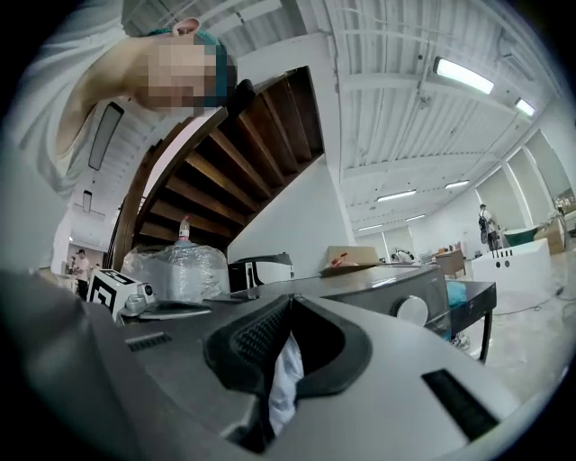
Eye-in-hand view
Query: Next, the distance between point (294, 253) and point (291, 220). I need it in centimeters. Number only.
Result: 44.9
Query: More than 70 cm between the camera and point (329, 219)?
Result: Yes
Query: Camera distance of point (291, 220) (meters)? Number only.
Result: 1.829
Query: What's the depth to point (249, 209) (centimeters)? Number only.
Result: 180.3
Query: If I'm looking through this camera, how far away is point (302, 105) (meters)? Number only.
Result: 1.197
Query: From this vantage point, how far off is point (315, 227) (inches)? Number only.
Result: 68.7
